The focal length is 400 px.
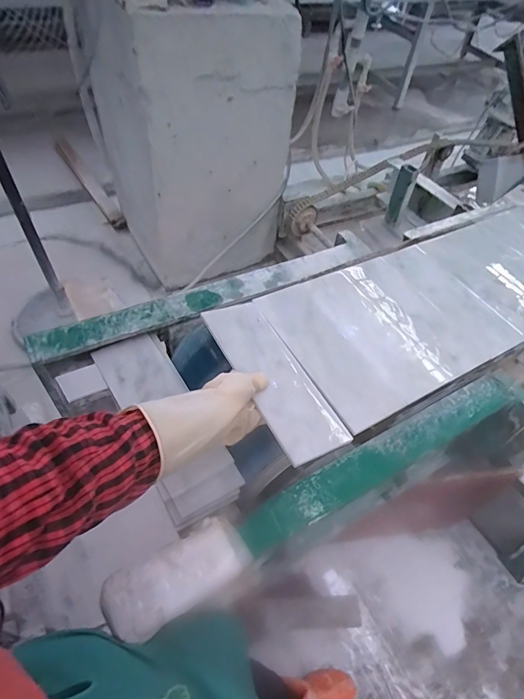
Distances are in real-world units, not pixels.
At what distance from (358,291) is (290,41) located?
100.2 cm

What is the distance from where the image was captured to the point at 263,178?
62.45 inches

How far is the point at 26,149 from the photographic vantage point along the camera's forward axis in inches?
85.27

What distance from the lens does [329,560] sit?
3.566 ft

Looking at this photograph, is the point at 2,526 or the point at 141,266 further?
the point at 141,266

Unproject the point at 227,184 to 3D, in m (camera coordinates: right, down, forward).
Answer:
(-0.125, -0.603, 1.543)

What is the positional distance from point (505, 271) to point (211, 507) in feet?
2.474

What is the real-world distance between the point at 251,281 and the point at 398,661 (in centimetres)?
104.9

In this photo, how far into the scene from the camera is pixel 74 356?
0.680 meters

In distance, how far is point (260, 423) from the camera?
57.8 centimetres

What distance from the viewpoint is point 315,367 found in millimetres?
646

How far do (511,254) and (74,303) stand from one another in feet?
3.093

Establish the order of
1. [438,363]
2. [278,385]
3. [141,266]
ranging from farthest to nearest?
[141,266], [438,363], [278,385]

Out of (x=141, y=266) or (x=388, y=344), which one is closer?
(x=388, y=344)

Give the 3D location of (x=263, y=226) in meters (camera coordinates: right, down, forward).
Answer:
(0.009, -0.508, 1.719)

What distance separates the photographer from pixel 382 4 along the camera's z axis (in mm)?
1862

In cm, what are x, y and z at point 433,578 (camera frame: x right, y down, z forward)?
(51.1, 68.1, 110.3)

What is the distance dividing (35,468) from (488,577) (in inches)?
51.46

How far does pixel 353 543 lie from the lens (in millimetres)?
1104

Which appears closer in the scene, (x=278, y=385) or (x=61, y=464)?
(x=61, y=464)

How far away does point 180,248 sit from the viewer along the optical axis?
1.637 m

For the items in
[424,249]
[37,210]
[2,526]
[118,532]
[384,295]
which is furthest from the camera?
[37,210]

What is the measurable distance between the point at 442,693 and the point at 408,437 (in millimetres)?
848
